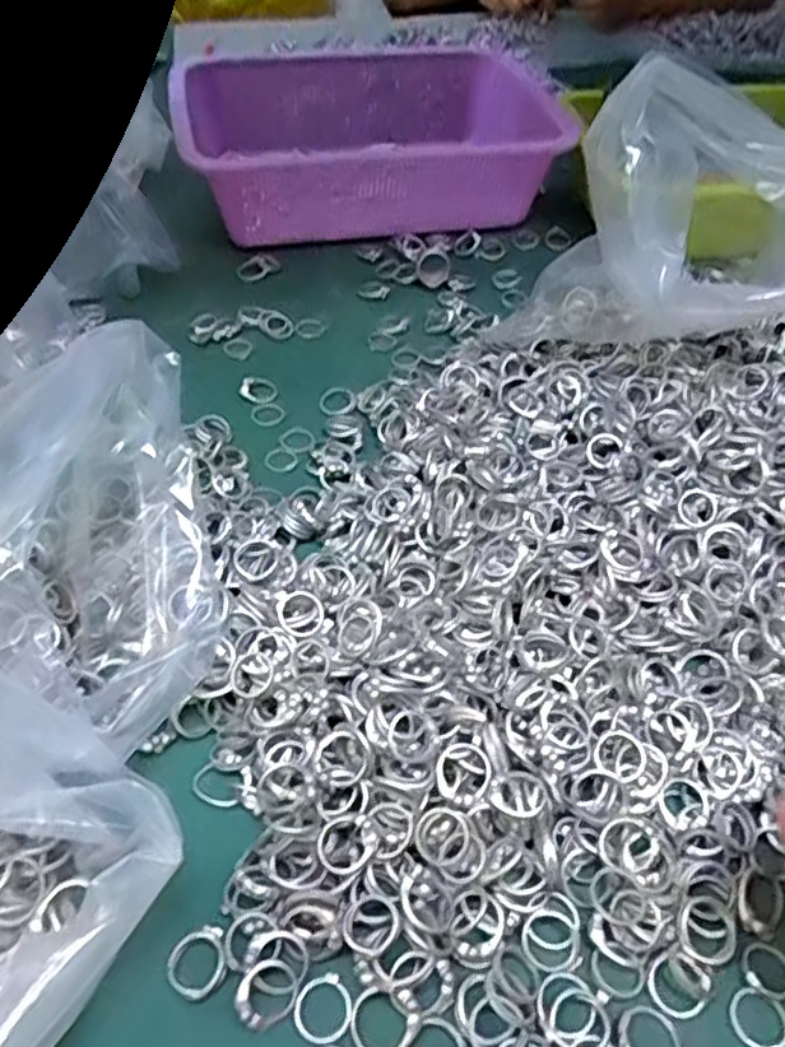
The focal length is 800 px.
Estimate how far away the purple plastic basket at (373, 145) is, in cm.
68.3
